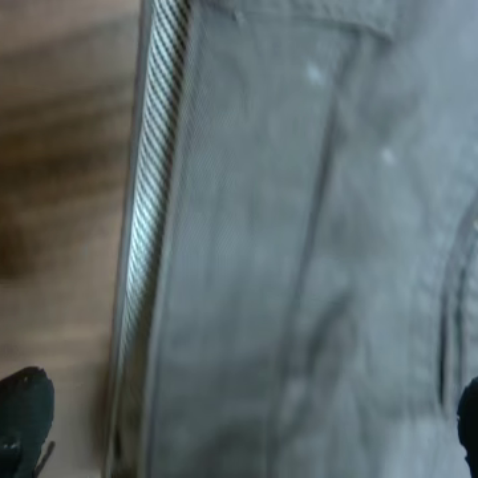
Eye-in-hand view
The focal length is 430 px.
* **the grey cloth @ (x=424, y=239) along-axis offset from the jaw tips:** 7 cm
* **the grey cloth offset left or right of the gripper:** 6 cm right
